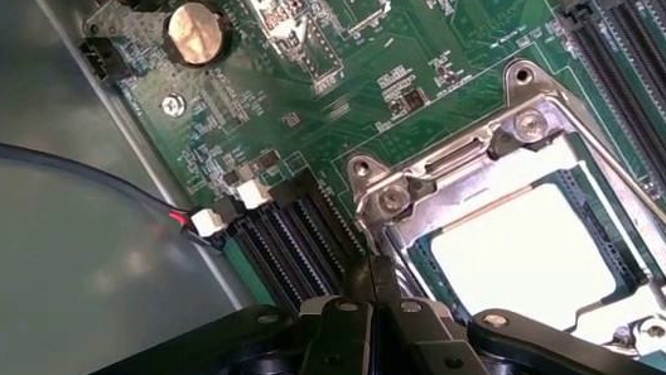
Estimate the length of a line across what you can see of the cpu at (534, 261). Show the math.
Actual size ≈ 4.3 cm
Endpoints: (463, 304), (587, 230)
Size in the image = √((587 - 463)² + (304 - 230)²) = 144 px
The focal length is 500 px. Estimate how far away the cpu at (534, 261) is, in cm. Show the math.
Distance = focal length · actual size / size in the image = 500 · 4.3 / 144 = 14.9 cm
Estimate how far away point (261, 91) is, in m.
0.17
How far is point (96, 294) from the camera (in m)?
0.14
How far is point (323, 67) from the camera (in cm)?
15.8
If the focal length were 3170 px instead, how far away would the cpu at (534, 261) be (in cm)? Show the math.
Distance = focal length · actual size / size in the image = 3170 · 4.3 / 144 = 94.7 cm
